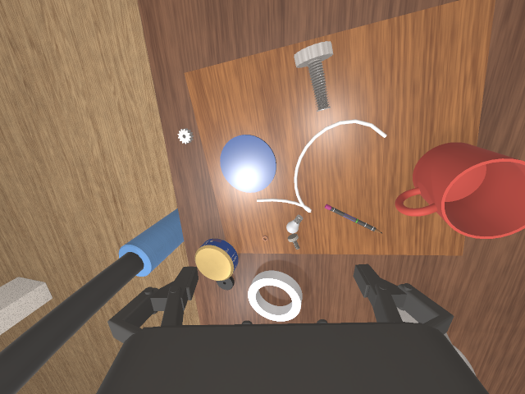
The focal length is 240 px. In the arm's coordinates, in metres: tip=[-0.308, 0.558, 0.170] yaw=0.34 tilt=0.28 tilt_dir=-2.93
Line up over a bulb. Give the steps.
Bulb: pixel (294, 224)
Where the gripper would land: (308, 173)
Gap right in the picture ≈ -0.017 m
Gap up in the picture ≈ -0.086 m
Picture right, in the arm's axes = (cos(yaw), sin(yaw)) = (cos(0.34), sin(0.34)) = (0.943, 0.333)
Picture up, in the arm's axes = (-sin(yaw), cos(yaw)) = (-0.333, 0.943)
Move = gap right × picture right + gap up × picture up = -0.017 × (0.943, 0.333) + (-0.086) × (-0.333, 0.943) = (0.013, -0.087) m
Target = tip + move = (-0.308, 0.558) + (0.013, -0.087) = (-0.295, 0.471) m
Length of the move = √(0.013² + (-0.087)²) = 0.088 m
Already lined up (within 0.02 m)? 0.088 ≥ 0.02, so no
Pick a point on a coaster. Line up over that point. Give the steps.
Coaster: pixel (248, 163)
Where the gripper would land: (308, 173)
Gap right in the picture ≈ -0.102 m
Gap up in the picture ≈ 0.013 m
Picture right, in the arm's axes = (cos(yaw), sin(yaw)) = (cos(0.34), sin(0.34)) = (0.943, 0.333)
Picture up, in the arm's axes = (-sin(yaw), cos(yaw)) = (-0.333, 0.943)
Move = gap right × picture right + gap up × picture up = -0.102 × (0.943, 0.333) + 0.013 × (-0.333, 0.943) = (-0.101, -0.022) m
Target = tip + move = (-0.308, 0.558) + (-0.101, -0.022) = (-0.409, 0.536) m
Length of the move = √((-0.101)² + (-0.022)²) = 0.103 m
Already lined up (within 0.02 m)? 0.103 ≥ 0.02, so no
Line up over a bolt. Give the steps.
Bolt: pixel (293, 239)
Where the gripper would land: (308, 173)
Gap right in the picture ≈ -0.018 m
Gap up in the picture ≈ -0.116 m
Picture right, in the arm's axes = (cos(yaw), sin(yaw)) = (cos(0.34), sin(0.34)) = (0.943, 0.333)
Picture up, in the arm's axes = (-sin(yaw), cos(yaw)) = (-0.333, 0.943)
Move = gap right × picture right + gap up × picture up = -0.018 × (0.943, 0.333) + (-0.116) × (-0.333, 0.943) = (0.022, -0.115) m
Target = tip + move = (-0.308, 0.558) + (0.022, -0.115) = (-0.286, 0.443) m
Length of the move = √(0.022² + (-0.115)²) = 0.117 m
Already lined up (within 0.02 m)? 0.117 ≥ 0.02, so no
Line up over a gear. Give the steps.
Gear: pixel (185, 135)
Where the gripper would land: (308, 173)
Gap right in the picture ≈ -0.213 m
Gap up in the picture ≈ 0.057 m
Picture right, in the arm's axes = (cos(yaw), sin(yaw)) = (cos(0.34), sin(0.34)) = (0.943, 0.333)
Picture up, in the arm's axes = (-sin(yaw), cos(yaw)) = (-0.333, 0.943)
Move = gap right × picture right + gap up × picture up = -0.213 × (0.943, 0.333) + 0.057 × (-0.333, 0.943) = (-0.220, -0.017) m
Target = tip + move = (-0.308, 0.558) + (-0.220, -0.017) = (-0.528, 0.541) m
Length of the move = √((-0.220)² + (-0.017)²) = 0.221 m
Already lined up (within 0.02 m)? 0.221 ≥ 0.02, so no
